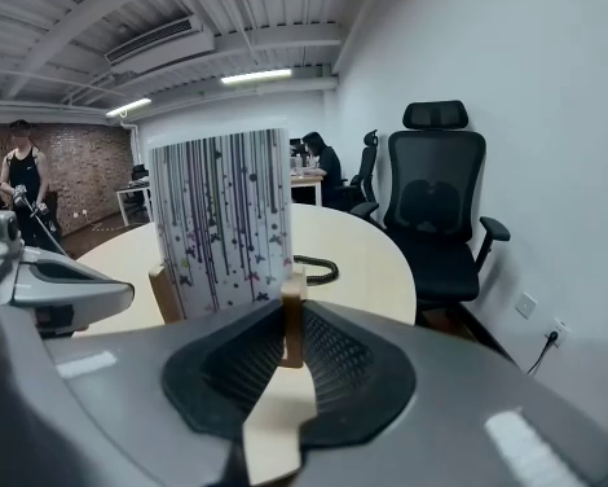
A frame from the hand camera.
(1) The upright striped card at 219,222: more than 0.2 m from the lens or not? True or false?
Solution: false
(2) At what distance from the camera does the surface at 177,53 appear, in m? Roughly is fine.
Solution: about 1.55 m
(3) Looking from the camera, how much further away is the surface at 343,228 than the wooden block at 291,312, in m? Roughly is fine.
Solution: about 0.48 m
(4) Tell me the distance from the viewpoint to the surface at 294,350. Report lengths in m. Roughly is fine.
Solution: about 0.12 m
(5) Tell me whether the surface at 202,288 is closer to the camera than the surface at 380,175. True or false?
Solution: true
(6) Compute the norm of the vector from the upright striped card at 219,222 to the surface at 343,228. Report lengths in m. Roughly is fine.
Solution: about 0.51 m
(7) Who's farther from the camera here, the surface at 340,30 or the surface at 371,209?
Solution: the surface at 340,30
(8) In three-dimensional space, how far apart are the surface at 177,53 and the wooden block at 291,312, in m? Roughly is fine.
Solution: about 3.38 m
